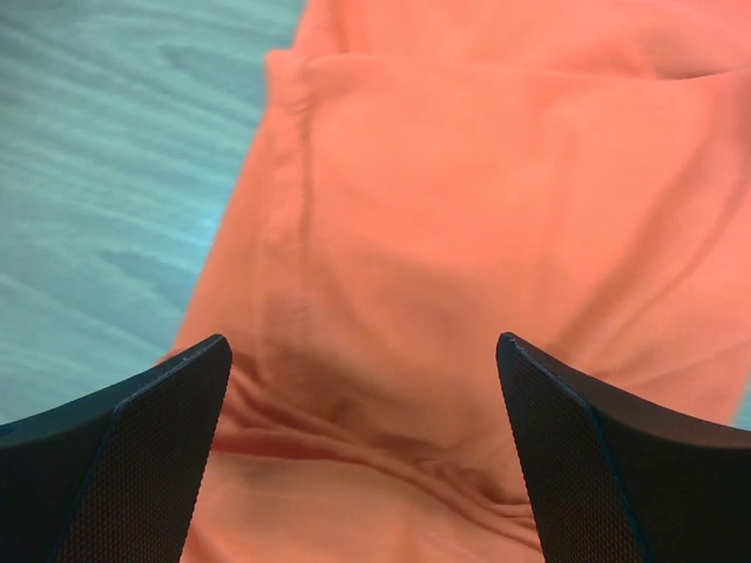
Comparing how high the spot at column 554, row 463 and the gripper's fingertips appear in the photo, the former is lower.
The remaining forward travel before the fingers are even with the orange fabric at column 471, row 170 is 2.9 inches.
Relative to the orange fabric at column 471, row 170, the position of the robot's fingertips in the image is lower.
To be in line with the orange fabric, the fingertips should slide 1.7 inches right.
